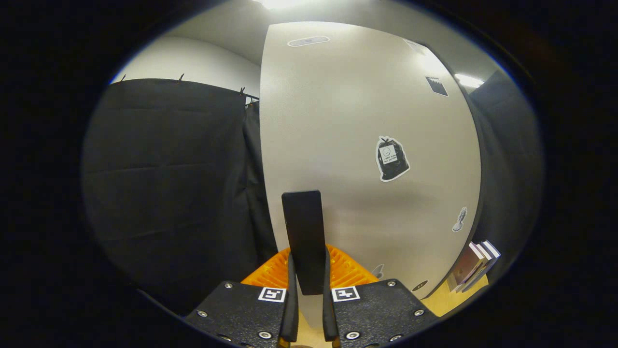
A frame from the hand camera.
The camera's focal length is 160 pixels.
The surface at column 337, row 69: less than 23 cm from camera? yep
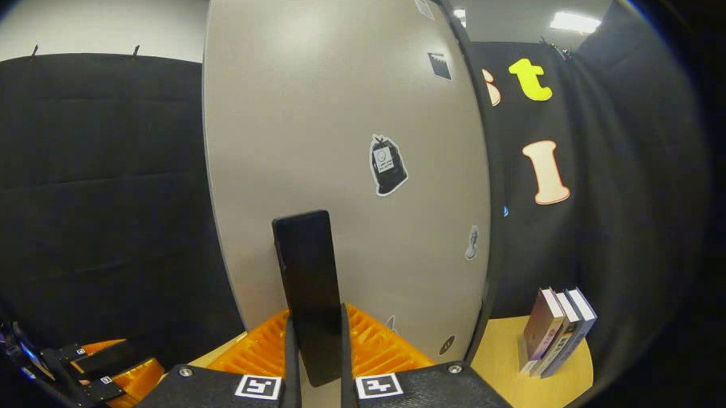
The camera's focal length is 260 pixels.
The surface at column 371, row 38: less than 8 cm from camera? nope
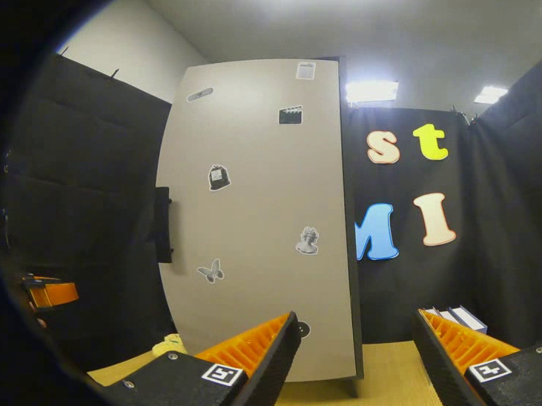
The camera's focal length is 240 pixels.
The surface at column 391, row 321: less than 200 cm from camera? yep
